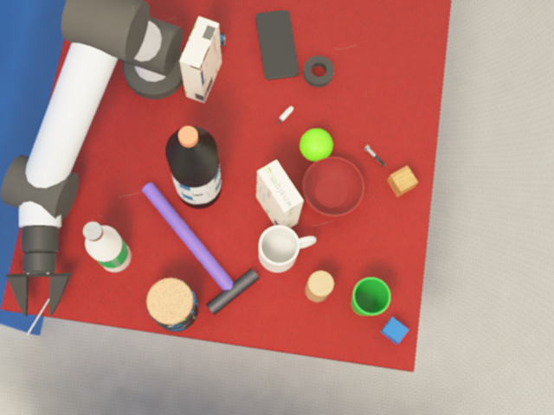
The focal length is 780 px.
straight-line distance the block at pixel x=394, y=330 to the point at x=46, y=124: 0.72 m
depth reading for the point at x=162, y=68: 1.44 m
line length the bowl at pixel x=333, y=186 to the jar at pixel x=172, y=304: 0.41 m
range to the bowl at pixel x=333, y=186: 1.55 m
